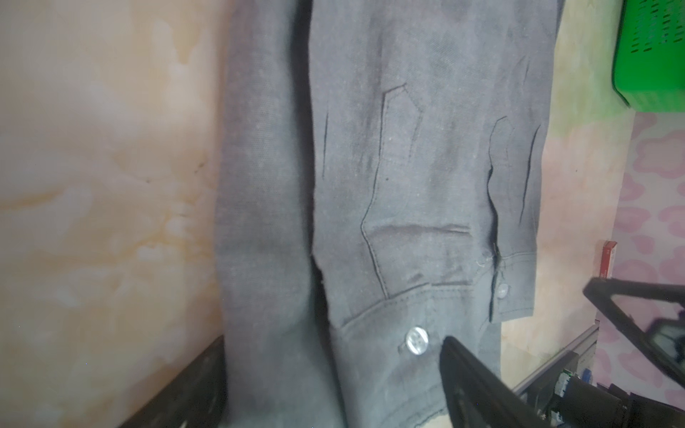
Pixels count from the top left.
To grab the buttoned cuff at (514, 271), should the gripper head right or left in the camera's view?
1) right
2) left
1)
Which way must the camera pan, right or left, for the buttoned cuff to arrive at the middle of the frame?
1) right
2) left
1)
Does reaching the buttoned cuff with the camera take a longer move than reaching the metal button at (417, 336)?
1) no
2) yes
2)
